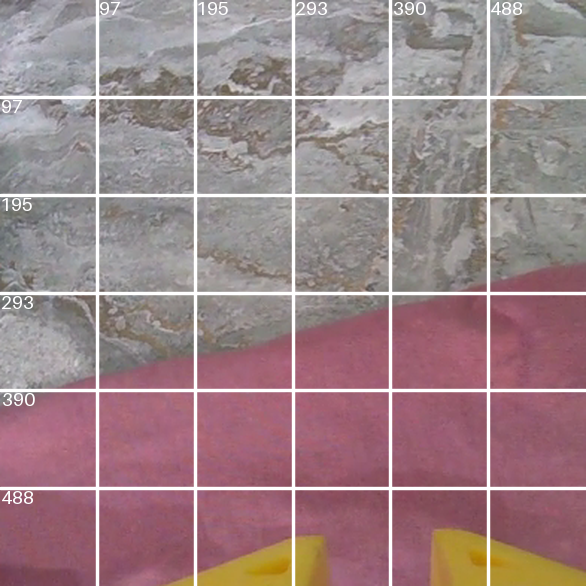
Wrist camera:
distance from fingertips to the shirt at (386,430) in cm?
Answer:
9.8 centimeters
